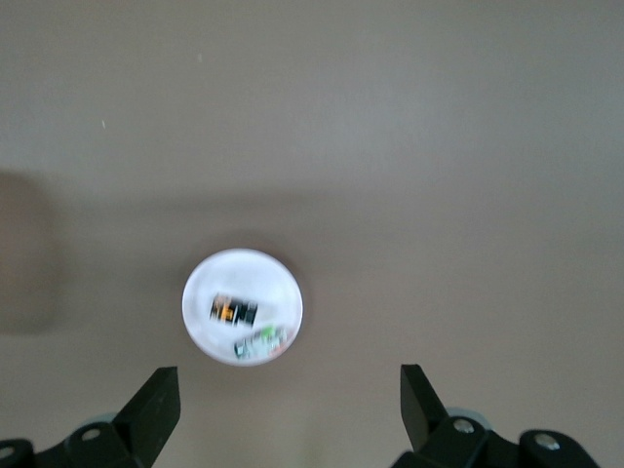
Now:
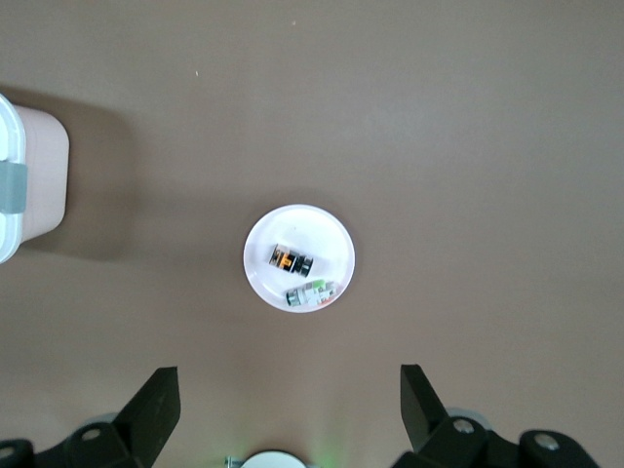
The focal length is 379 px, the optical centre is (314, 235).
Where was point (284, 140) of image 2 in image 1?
[208, 183]
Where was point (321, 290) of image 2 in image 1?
[269, 338]
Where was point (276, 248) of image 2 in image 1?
[215, 298]
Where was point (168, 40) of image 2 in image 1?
[66, 92]
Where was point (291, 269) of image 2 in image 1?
[233, 320]
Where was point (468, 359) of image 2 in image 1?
[442, 388]
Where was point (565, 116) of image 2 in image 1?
[506, 119]
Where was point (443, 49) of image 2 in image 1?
[363, 64]
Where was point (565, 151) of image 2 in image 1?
[511, 156]
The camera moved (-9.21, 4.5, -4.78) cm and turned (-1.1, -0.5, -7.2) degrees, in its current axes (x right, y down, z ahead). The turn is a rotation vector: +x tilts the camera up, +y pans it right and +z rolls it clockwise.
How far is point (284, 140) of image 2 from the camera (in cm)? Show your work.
Same point in image 1: (208, 183)
Lens distortion: small
Corrected for the turn = (208, 183) rotated by (1.1, 0.5, 7.2) degrees = (219, 163)
Disparity in x = 219 − 284 = -65 px
Pixels from centre = 219 − 314 = -95 px
Depth = (focal length × move right − pixels from centre × move ahead) / disparity = (379 × (-9.21) − (-95) × (-4.78)) / (-65) = (-3490.59 − 454.1) / (-65) = -3944.69 / (-65) = 60.7 cm
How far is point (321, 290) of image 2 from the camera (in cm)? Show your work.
Same point in image 1: (269, 338)
Lens distortion: small
Corrected for the turn = (269, 338) rotated by (1.1, 0.5, 7.2) degrees = (261, 324)
Disparity in x = 261 − 321 = -60 px
Pixels from centre = 261 − 314 = -53 px
Depth = (focal length × move right − pixels from centre × move ahead) / disparity = (379 × (-9.21) − (-53) × (-4.78)) / (-60) = (-3490.59 − 253.34) / (-60) = -3743.93 / (-60) = 62.4 cm
